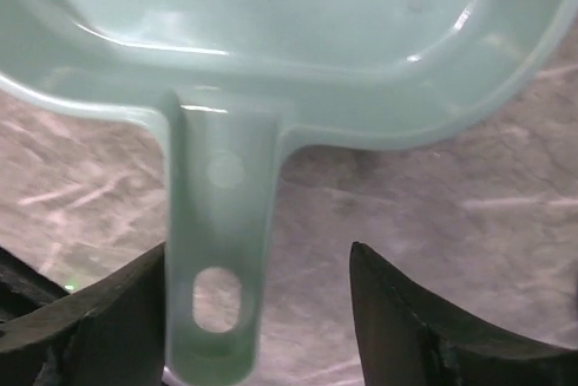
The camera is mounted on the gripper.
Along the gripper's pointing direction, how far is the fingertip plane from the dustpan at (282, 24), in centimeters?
That'd be 3 centimeters.
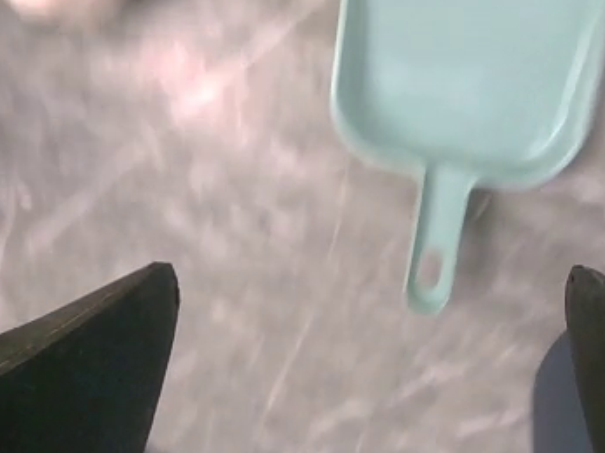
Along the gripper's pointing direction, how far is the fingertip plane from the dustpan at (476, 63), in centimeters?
That'd be 22 centimeters.
